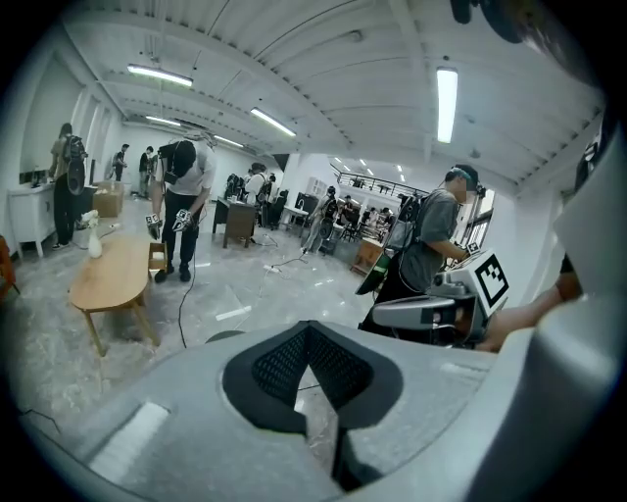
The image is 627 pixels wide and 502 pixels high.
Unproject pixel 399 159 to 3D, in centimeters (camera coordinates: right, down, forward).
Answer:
(193.2, -196.7, 267.9)

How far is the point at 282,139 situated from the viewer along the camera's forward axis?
159.33 inches

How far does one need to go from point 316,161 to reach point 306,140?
3.347 feet

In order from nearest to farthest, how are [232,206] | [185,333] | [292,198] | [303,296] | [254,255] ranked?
[185,333]
[303,296]
[232,206]
[254,255]
[292,198]

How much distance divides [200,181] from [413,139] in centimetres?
344.6

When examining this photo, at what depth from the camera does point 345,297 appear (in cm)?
202.9

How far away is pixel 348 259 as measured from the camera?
11.618 ft

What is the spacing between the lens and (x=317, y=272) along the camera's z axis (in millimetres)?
2570

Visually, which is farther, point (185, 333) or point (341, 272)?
point (341, 272)

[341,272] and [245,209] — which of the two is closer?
[245,209]

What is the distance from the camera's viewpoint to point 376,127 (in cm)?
227.6

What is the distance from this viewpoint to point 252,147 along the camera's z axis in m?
4.921

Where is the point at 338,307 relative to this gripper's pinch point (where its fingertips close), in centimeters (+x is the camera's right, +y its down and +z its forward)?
(33.3, 68.4, 165.5)

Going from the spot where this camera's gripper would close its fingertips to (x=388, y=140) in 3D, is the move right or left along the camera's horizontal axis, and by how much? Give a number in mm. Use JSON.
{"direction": "right", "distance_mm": 1643}

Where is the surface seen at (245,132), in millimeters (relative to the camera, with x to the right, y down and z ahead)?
(-2197, -3873, 3948)

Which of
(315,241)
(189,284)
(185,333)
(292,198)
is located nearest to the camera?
(185,333)

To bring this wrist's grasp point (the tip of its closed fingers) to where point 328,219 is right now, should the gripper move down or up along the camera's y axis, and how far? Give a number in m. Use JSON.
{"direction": "up", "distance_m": 0.687}

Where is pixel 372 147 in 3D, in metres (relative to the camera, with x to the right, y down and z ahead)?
(1.478, -2.436, 3.001)

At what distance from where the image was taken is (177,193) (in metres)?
1.006

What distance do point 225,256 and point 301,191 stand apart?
11.801 feet

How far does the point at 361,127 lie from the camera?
247.0 centimetres

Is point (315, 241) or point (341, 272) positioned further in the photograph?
point (315, 241)

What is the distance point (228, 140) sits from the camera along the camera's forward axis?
14.356ft

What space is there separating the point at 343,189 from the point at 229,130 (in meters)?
4.562

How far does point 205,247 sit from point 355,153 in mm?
3934

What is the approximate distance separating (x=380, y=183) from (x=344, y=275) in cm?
382.4

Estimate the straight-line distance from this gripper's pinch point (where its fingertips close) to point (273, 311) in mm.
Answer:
1449
